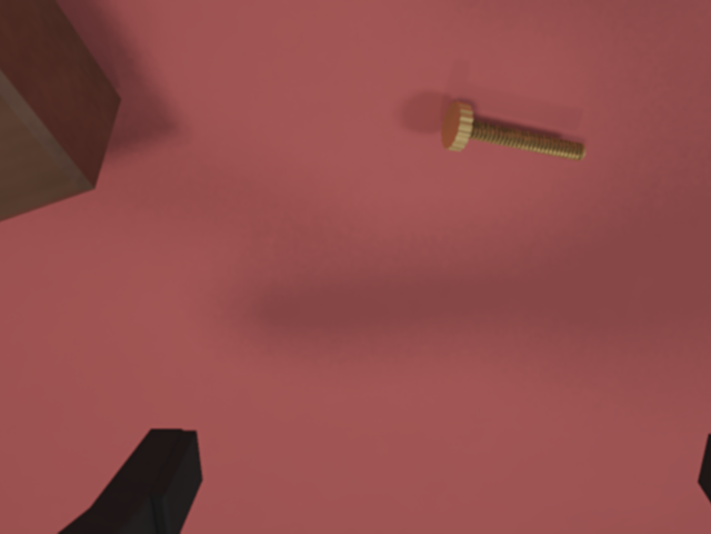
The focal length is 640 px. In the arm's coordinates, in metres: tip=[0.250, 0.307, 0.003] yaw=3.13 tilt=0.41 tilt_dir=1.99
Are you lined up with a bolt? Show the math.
Bolt: at (467, 128)
Spot straight below the gripper: (398, 244)
Gap right in the image ~ 0.012 m
Gap up in the image ~ 0.035 m
Image right, in the arm's axes = (cos(yaw), sin(yaw)) = (cos(3.13), sin(3.13)) = (-1.000, 0.012)
Image up, in the arm's axes = (-sin(yaw), cos(yaw)) = (-0.012, -1.000)
Move = gap right * image right + gap up * image up = 0.012 * (-1.000, 0.012) + 0.035 * (-0.012, -1.000) = (-0.012, -0.035) m
New position = tip + move = (0.250, 0.307) + (-0.012, -0.035) = (0.238, 0.272) m
Length of the move = sqrt((-0.012)**2 + (-0.035)**2) = 0.037 m
Lined up (within 0.02 m)? 0.037 >= 0.02, so no
